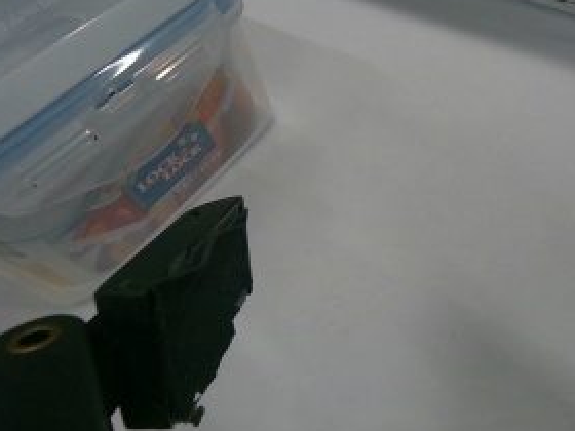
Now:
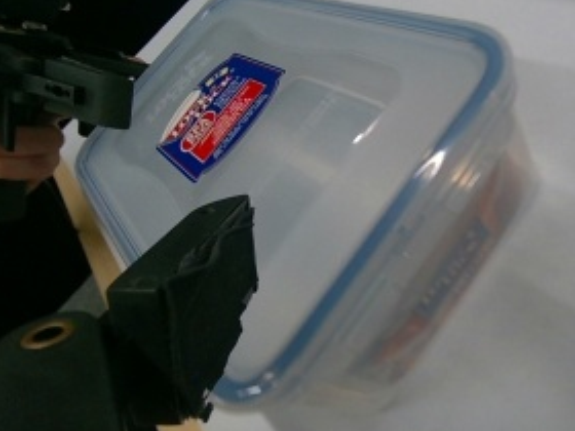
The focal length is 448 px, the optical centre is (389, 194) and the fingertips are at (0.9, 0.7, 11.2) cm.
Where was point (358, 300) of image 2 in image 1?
[46, 140]
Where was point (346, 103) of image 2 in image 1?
out of view
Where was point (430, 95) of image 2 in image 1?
[158, 0]
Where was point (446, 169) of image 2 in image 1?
[153, 54]
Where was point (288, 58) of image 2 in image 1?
out of view
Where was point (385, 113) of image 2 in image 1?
[114, 9]
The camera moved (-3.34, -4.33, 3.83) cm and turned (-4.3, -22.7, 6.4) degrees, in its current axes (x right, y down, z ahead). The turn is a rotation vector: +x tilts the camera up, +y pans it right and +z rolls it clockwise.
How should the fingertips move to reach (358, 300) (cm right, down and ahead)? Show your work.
Same point in image 1: (46, 140)
Lens distortion: small
With the camera's turn undone = (46, 140) rotated by (4.3, 22.7, -6.4) degrees = (265, 141)
Parallax in y = 141 - 300 = -159 px
Pixels from centre = 141 - 194 = -53 px
Depth = (focal length × move down - pixels from centre × move ahead) / parallax = (448 × (-4.33) - (-53) × 3.83) / (-159) = (-1939.84 - (-202.99)) / (-159) = -1736.85 / (-159) = 10.9 cm
Right of the camera = (x - centre x) × depth / focal length = (358 - 389) × 10.9 / 448 = -0.8 cm
Down from the camera = (y - centre y) × depth / focal length = (300 - 194) × 10.9 / 448 = 2.6 cm
From the fingertips = (right, down, depth) - fingertips = (-0.8, 2.6, 10.9) - (0.9, 0.7, 11.2) = (-1.7, 1.9, -0.3) cm
Would closing now pinch that exact spot? maybe
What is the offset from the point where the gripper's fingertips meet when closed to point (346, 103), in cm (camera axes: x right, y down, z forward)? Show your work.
Same point in image 1: out of view, so can't triangulate
Depth by eye ≈ 13.6 cm
Right of the camera = (x - centre x) × depth / focal length = (346 - 389) × 13.6 / 448 = -1.3 cm
Down from the camera = (y - centre y) × depth / focal length = (103 - 194) × 13.6 / 448 = -2.8 cm
From the fingertips = (right, down, depth) - fingertips = (-1.3, -2.8, 13.6) - (0.9, 0.7, 11.2) = (-2.2, -3.5, 2.4) cm
Would closing now pinch that exact spot? no
